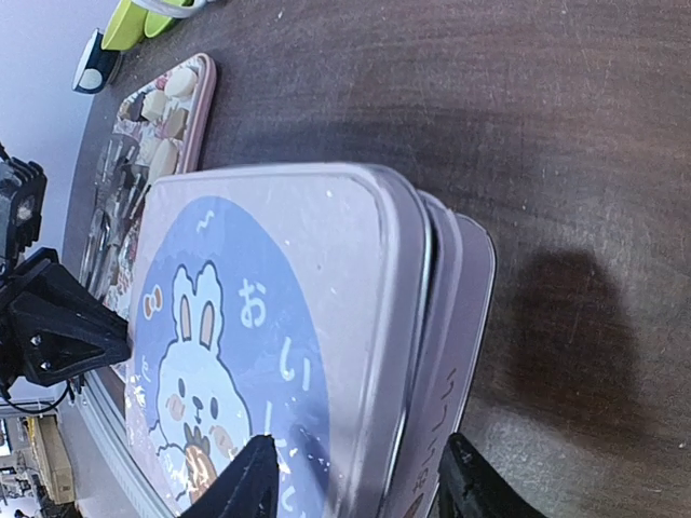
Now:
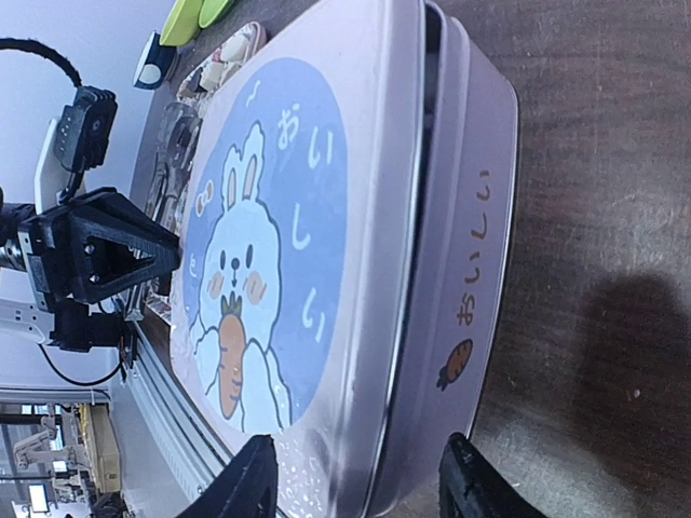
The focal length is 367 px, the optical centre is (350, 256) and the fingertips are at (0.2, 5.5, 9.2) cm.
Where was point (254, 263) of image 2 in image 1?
[220, 419]
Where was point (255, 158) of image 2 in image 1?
[212, 307]
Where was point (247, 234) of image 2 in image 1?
[209, 385]
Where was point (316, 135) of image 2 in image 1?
[289, 347]
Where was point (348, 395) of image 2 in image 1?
out of view
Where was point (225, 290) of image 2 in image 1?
[187, 419]
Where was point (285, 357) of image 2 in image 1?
out of view
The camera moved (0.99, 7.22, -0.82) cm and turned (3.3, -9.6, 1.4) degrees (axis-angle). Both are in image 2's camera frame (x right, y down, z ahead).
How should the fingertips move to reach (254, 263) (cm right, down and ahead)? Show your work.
Match in image 1: (220, 419)
Lens distortion: too large to triangulate
Estimated depth: about 13.6 cm
Right of the camera = (x - centre x) * depth / focal length = (254 - 350) * 13.6 / 367 = -3.6 cm
Down from the camera = (y - centre y) * depth / focal length = (263 - 256) * 13.6 / 367 = 0.3 cm
From the fingertips = (right, down, depth) - fingertips = (-3.6, 0.3, 13.6) - (0.2, 5.5, 9.2) = (-3.8, -5.2, 4.4) cm
Between the fingers? no
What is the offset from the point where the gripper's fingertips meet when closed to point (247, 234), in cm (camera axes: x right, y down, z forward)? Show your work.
Match in image 1: (209, 385)
Lens distortion: too large to triangulate
Estimated depth: about 14.2 cm
Right of the camera = (x - centre x) * depth / focal length = (247 - 350) * 14.2 / 367 = -4.0 cm
Down from the camera = (y - centre y) * depth / focal length = (234 - 256) * 14.2 / 367 = -0.9 cm
From the fingertips = (right, down, depth) - fingertips = (-4.0, -0.9, 14.2) - (0.2, 5.5, 9.2) = (-4.2, -6.4, 5.0) cm
Between the fingers? no
